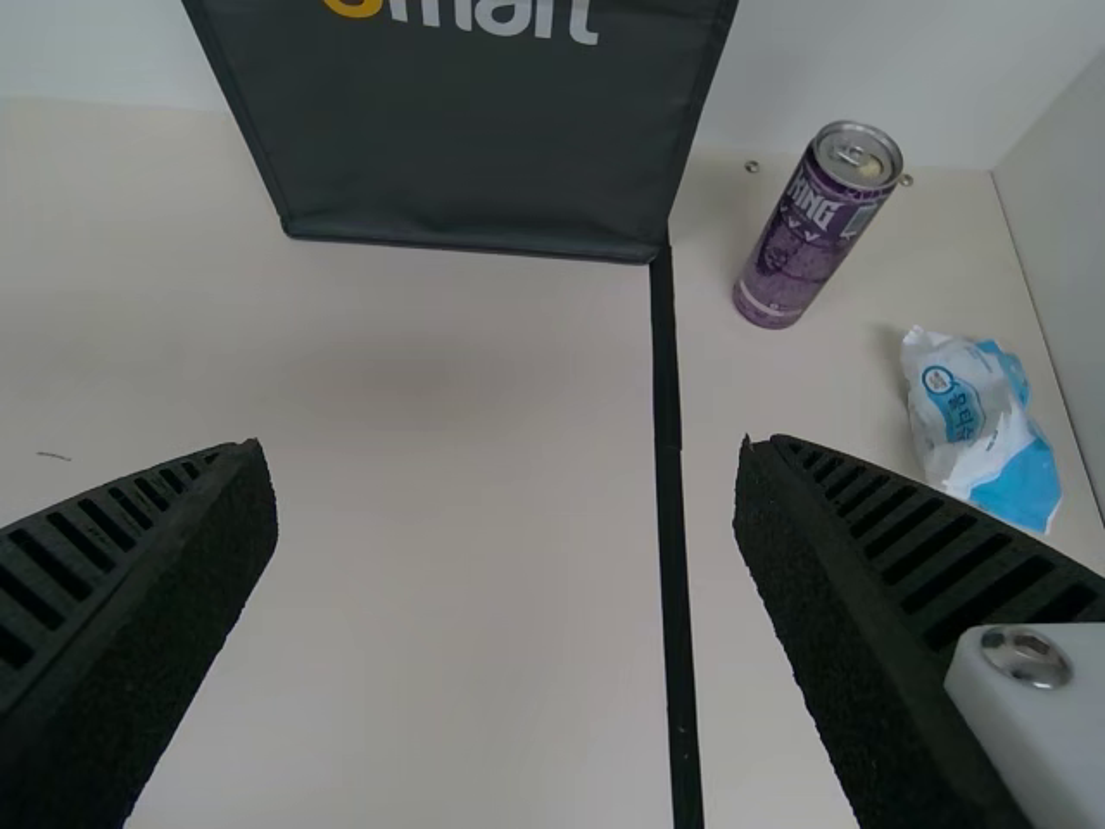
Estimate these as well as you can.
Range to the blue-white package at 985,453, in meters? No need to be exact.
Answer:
In camera coordinates, the blue-white package at 985,453 has a depth of 0.43 meters.
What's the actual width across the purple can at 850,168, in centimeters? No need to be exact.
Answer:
Edge to edge, the purple can at 850,168 spans 5 centimeters.
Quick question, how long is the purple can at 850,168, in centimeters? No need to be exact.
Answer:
Tip to tip, the purple can at 850,168 measures about 15 centimeters.
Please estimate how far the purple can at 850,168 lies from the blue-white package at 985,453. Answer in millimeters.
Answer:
The purple can at 850,168 and the blue-white package at 985,453 are 201 millimeters apart.
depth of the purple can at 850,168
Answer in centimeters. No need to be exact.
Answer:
The distance between the lens and the purple can at 850,168 is 40 centimeters.
